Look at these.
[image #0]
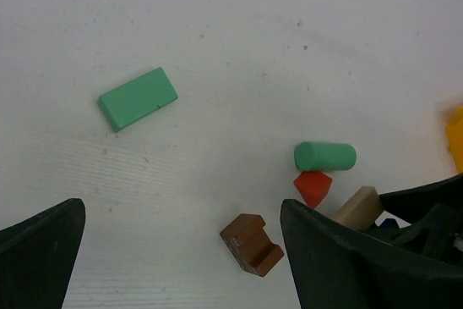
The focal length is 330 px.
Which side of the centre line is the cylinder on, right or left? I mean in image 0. Right.
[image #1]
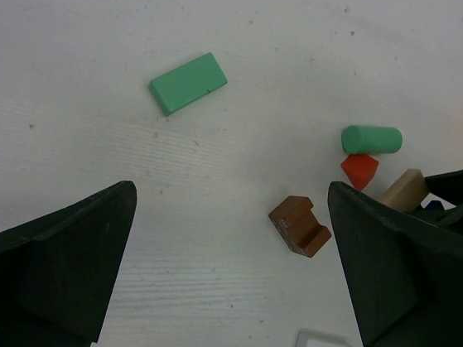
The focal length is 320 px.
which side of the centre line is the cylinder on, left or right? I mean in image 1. Right.
